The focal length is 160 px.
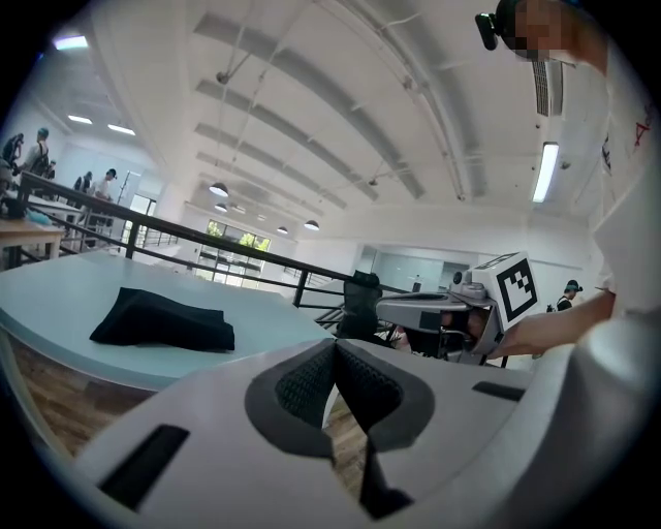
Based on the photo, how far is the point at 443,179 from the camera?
2.940 metres

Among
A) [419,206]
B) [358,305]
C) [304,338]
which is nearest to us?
[304,338]

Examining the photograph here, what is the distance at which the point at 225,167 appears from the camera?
4435mm

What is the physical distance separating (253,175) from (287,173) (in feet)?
5.124

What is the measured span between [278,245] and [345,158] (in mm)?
4730

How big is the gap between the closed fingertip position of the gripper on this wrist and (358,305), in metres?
1.724

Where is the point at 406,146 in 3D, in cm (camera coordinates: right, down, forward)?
(147.0, -233.1, 255.2)

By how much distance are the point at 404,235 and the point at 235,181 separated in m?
6.613

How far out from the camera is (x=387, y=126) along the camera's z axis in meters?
2.252

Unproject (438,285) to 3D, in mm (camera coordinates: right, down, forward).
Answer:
(3607, 819, 4747)

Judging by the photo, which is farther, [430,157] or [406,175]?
[406,175]

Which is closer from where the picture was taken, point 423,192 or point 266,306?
point 266,306

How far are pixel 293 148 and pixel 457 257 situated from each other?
591.6 cm

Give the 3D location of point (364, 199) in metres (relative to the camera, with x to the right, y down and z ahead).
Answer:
(1.087, -2.189, 5.243)

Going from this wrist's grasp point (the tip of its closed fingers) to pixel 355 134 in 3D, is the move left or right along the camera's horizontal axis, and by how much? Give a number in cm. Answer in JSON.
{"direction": "right", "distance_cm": 46.7}

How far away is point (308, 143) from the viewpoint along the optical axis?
327.7 centimetres

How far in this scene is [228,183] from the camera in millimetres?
5337

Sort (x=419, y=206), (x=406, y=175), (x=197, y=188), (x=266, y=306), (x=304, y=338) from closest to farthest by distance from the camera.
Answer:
(x=304, y=338) → (x=266, y=306) → (x=406, y=175) → (x=419, y=206) → (x=197, y=188)

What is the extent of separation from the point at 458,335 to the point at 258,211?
7829mm

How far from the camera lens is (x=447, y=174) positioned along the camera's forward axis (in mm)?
2709

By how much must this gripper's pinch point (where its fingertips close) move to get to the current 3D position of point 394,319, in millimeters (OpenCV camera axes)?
(61, 12, 54)

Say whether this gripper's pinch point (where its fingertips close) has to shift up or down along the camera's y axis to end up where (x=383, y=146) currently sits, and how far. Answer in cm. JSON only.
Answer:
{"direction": "up", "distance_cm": 244.9}

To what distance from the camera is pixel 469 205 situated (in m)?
3.063

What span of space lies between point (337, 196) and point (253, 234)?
4059 millimetres

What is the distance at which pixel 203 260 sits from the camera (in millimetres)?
6208

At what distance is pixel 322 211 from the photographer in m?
6.909
